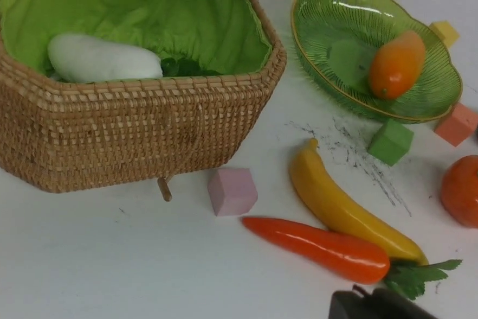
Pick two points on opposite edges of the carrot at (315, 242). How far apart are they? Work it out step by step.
Actual size ≈ 13.5 cm
Edges: (254, 217), (387, 272)
Size in the image = √((387 − 254)² + (272 − 217)²) = 144 px
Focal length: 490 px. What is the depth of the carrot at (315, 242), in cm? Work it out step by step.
Distance from the camera = focal length × actual size / size in the image = 490 × 13.5 / 144 = 45.9 cm
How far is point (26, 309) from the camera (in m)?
0.401
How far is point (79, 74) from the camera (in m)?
0.452
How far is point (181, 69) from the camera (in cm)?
51.4
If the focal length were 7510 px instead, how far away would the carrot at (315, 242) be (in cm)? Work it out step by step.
Distance from the camera = focal length × actual size / size in the image = 7510 × 13.5 / 144 = 704.1 cm
